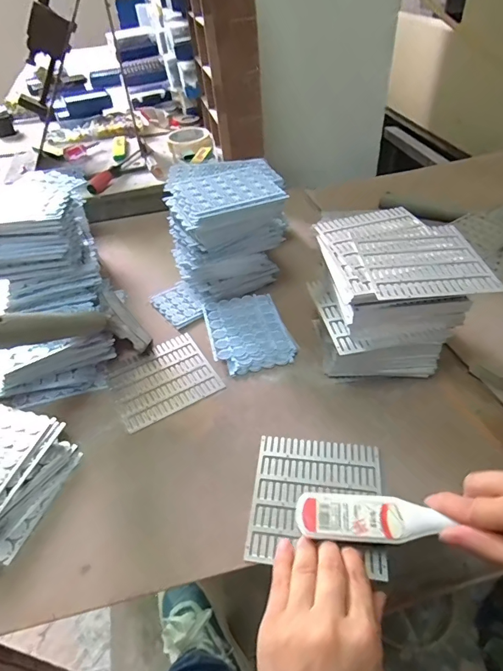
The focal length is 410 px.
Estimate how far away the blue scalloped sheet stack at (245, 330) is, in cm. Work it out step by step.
Edges: (213, 356), (292, 336)
Physical size ≈ 9.9 cm
Apparent size = √((292 − 213)² + (356 − 336)²) = 81 px
Distance from the camera = focal length × physical size / apparent size = 410 × 9.9 / 81 = 50.1 cm
